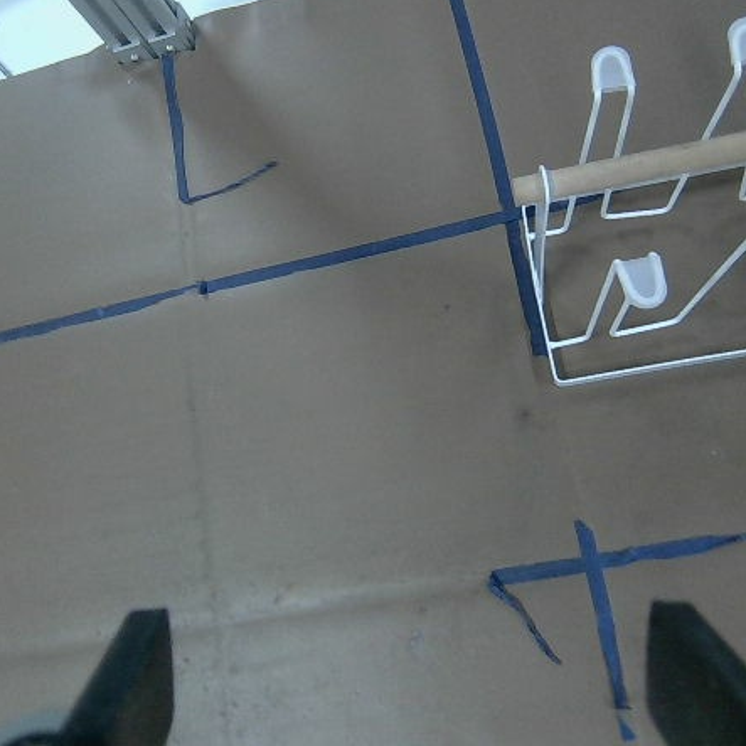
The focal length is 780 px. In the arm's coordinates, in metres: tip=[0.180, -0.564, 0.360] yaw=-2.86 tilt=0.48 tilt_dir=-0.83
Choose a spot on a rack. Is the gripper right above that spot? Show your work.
Rack: at (548, 194)
Spot straight below the gripper: (502, 602)
Offset right in the image ≈ 0.046 m
Offset up in the image ≈ 0.182 m
Image right, in the arm's axes = (cos(yaw), sin(yaw)) = (cos(-2.86), sin(-2.86)) = (-0.961, -0.278)
Image up, in the arm's axes = (-sin(yaw), cos(yaw)) = (0.278, -0.961)
Move = offset right × image right + offset up × image up = 0.046 × (-0.961, -0.278) + 0.182 × (0.278, -0.961) = (0.006, -0.188) m
Goal = tip + move = (0.180, -0.564) + (0.006, -0.188) = (0.186, -0.752) m
Length of the move = √(0.006² + (-0.188)²) = 0.188 m
Lined up (within 0.02 m)? 0.188 ≥ 0.02, so no
